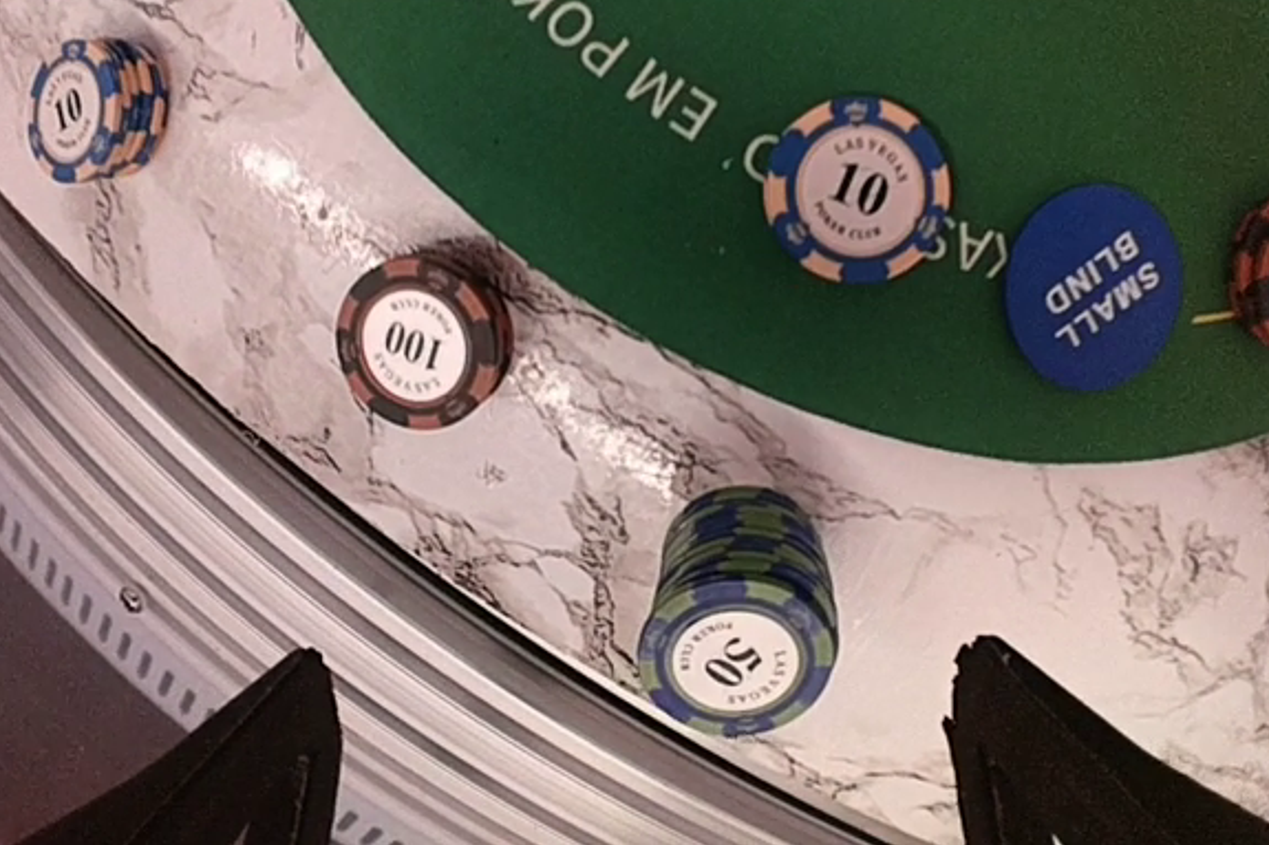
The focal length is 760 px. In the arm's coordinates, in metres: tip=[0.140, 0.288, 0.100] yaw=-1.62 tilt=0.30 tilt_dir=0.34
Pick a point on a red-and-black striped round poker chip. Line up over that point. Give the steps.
Red-and-black striped round poker chip: pixel (424, 336)
Where the gripper would land: (686, 465)
Gap right in the image ≈ -0.057 m
Gap up in the image ≈ 0.034 m
Image right, in the arm's axes = (cos(yaw), sin(yaw)) = (cos(-1.62), sin(-1.62)) = (-0.049, -0.999)
Image up, in the arm's axes = (-sin(yaw), cos(yaw)) = (0.999, -0.049)
Move = gap right × image right + gap up × image up = -0.057 × (-0.049, -0.999) + 0.034 × (0.999, -0.049) = (0.037, 0.055) m
Target = tip + move = (0.140, 0.288) + (0.037, 0.055) = (0.177, 0.343) m
Length of the move = √(0.037² + 0.055²) = 0.066 m
Lined up before moving (within 0.02 m)? 0.066 ≥ 0.02, so no
